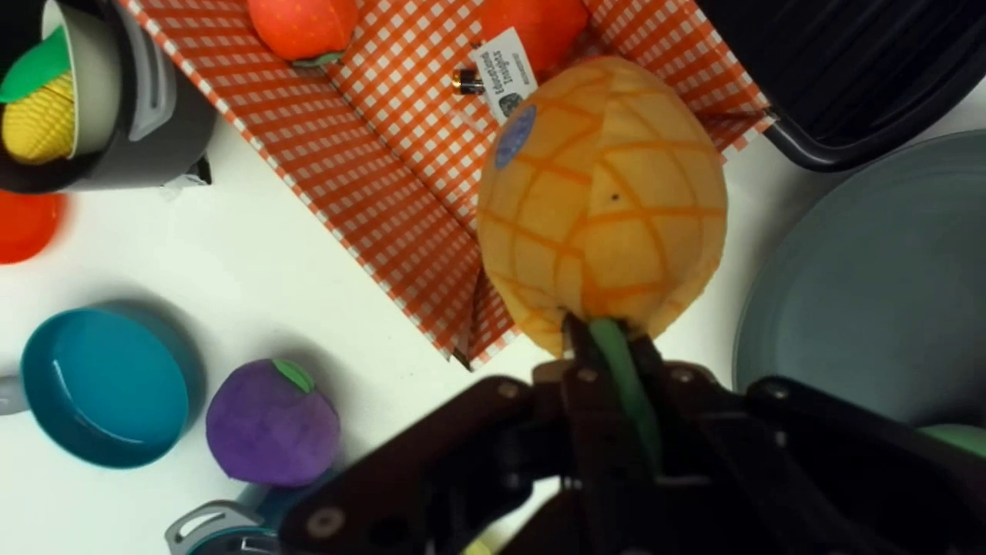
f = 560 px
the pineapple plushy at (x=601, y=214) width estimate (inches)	3
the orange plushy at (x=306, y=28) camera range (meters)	0.28
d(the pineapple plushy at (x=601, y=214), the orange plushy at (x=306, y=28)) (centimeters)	22
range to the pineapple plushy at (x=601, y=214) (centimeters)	14
